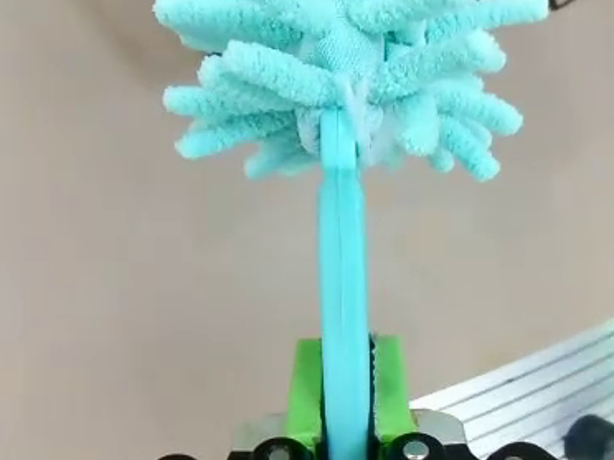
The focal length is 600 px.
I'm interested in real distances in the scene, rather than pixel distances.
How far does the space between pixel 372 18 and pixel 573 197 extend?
0.599 meters

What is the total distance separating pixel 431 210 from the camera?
611mm

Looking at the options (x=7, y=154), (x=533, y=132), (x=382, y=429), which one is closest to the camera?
(x=382, y=429)

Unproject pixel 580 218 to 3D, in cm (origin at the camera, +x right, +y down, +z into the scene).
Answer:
(31.5, -1.2, 64.0)

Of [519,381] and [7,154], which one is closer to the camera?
[7,154]

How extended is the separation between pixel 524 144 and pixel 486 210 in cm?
8.9

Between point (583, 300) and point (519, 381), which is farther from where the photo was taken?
point (519, 381)

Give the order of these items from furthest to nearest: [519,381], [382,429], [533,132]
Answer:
[519,381] → [533,132] → [382,429]

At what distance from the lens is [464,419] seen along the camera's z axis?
771mm

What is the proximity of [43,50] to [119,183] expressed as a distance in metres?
0.162

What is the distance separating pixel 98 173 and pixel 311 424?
1.628ft

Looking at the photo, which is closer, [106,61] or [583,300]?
[106,61]

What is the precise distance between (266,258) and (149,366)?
6.23 inches

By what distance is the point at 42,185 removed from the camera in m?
0.548

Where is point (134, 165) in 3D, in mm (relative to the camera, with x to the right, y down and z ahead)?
(-168, -62, 563)

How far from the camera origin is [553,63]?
2.093ft

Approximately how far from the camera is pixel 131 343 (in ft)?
1.838

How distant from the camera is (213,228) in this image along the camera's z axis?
57.5cm

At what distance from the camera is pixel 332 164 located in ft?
0.402

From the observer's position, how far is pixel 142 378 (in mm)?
561

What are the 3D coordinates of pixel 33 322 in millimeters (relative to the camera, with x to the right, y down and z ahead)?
(-269, 92, 545)

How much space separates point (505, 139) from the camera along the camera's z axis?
62.5 cm

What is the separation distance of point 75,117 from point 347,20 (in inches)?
19.67
